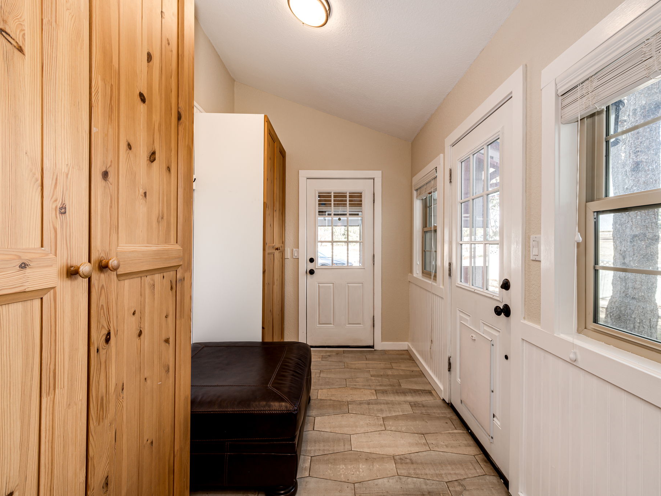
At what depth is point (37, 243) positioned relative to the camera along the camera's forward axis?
0.58 metres

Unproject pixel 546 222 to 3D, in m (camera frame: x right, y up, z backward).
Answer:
(0.85, 0.10, -1.29)

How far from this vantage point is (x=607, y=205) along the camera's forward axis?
3.66 feet

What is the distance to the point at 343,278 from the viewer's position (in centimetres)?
389

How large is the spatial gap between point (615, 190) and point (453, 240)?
4.22 feet

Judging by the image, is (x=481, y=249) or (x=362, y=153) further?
(x=362, y=153)

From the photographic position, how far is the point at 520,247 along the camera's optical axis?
149cm

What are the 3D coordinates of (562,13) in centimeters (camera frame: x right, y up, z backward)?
(87, 87, -123)

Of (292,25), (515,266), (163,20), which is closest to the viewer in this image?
(163,20)

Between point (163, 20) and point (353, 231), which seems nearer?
point (163, 20)

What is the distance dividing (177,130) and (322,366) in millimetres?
2735

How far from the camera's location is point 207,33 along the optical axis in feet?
9.25

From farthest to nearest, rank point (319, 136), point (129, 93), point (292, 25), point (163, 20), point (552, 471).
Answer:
1. point (319, 136)
2. point (292, 25)
3. point (552, 471)
4. point (163, 20)
5. point (129, 93)

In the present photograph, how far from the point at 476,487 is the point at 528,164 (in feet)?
5.06

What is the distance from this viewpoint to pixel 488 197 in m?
1.89

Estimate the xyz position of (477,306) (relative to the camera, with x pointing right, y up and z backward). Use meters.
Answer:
(0.88, -0.35, -1.97)

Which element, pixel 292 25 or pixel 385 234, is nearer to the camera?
pixel 292 25

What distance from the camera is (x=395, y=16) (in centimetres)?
192

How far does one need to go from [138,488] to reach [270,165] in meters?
2.39

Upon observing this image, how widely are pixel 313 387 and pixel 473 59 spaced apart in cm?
262

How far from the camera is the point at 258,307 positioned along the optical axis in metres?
2.61

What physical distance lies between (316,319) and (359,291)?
58 centimetres

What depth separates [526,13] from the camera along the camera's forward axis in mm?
1464
